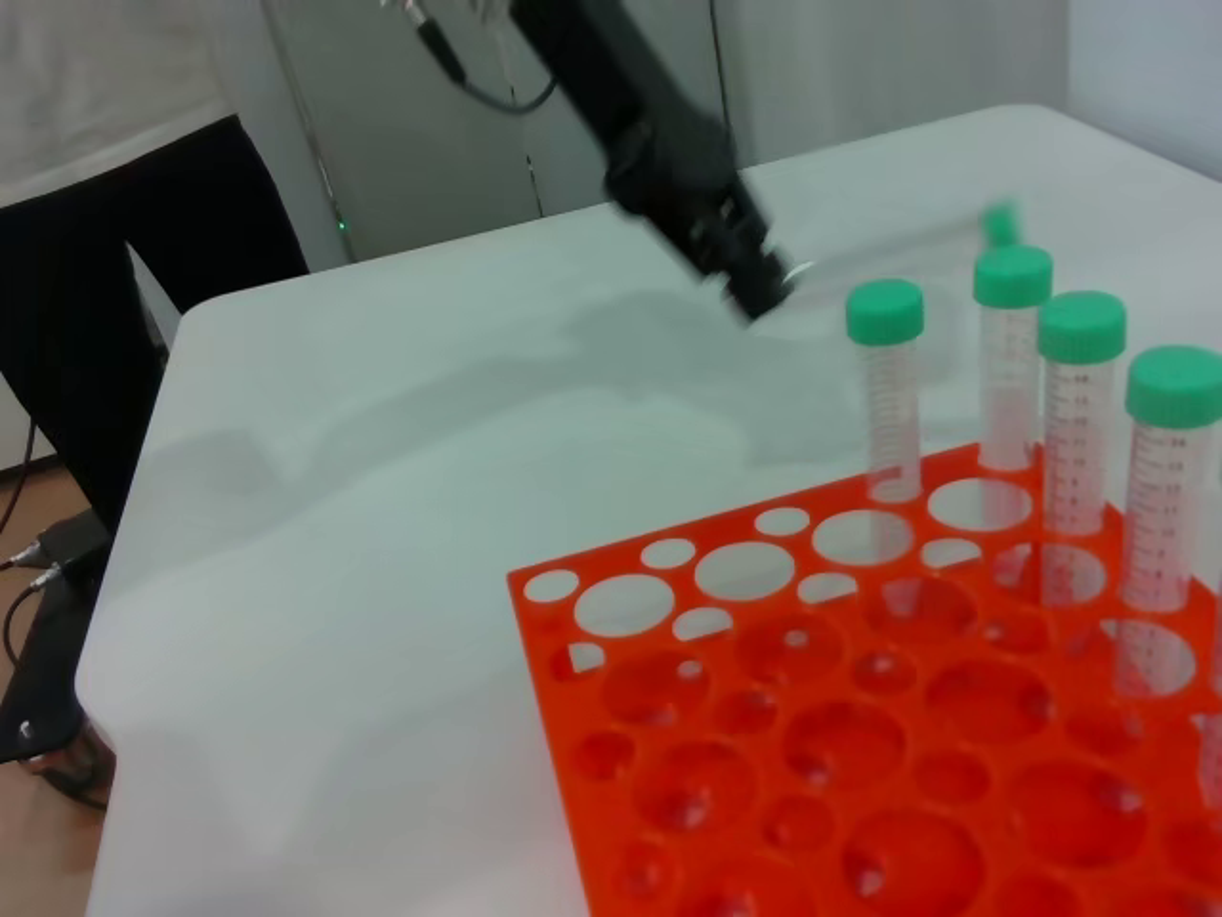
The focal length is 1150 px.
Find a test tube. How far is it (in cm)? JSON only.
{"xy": [1016, 272], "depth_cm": 31.4}
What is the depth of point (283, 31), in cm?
197.5
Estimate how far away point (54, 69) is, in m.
1.135
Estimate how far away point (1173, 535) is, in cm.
27.9
